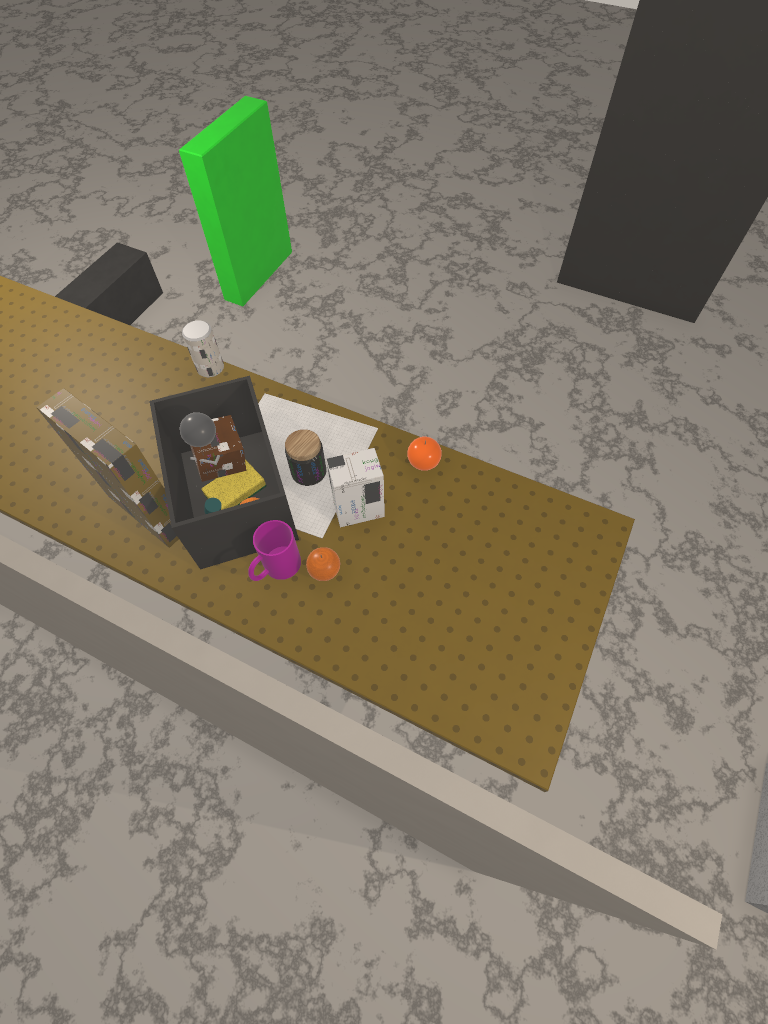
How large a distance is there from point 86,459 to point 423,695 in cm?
72.5

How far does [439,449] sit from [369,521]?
0.21 m

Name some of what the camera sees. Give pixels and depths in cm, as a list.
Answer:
- jar (305,457): 112.8 cm

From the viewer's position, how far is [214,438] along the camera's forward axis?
1.15m

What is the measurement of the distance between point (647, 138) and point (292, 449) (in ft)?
5.58

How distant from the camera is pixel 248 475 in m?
1.20

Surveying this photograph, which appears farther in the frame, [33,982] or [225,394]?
[33,982]

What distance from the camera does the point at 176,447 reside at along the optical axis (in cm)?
122.3

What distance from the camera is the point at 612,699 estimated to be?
5.182ft

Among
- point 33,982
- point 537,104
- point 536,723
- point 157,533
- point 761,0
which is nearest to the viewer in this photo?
point 536,723

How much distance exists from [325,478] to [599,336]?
158.0cm

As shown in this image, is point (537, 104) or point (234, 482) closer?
point (234, 482)

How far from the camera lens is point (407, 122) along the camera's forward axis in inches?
123.16

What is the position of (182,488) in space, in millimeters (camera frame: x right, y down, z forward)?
(-404, -47, 1147)

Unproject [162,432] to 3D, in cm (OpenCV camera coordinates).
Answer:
(-43.1, -15.5, 111.2)

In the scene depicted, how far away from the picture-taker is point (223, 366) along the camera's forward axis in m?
1.39

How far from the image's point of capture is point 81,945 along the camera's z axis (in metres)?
1.32

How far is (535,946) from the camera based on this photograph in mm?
1307
